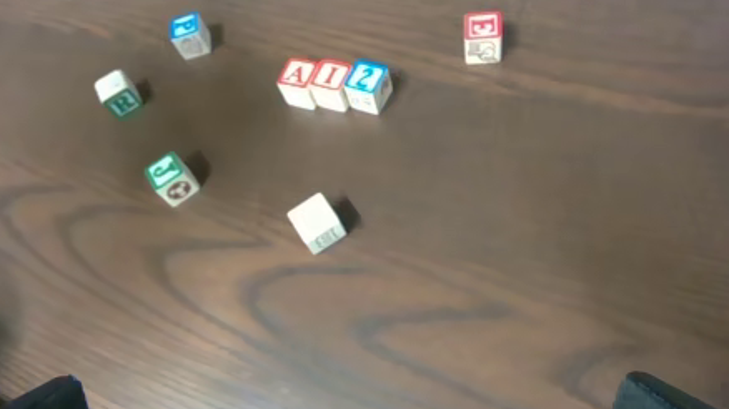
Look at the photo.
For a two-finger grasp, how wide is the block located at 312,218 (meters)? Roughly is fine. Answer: About 0.03m
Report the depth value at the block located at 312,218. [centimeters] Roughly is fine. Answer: About 41cm
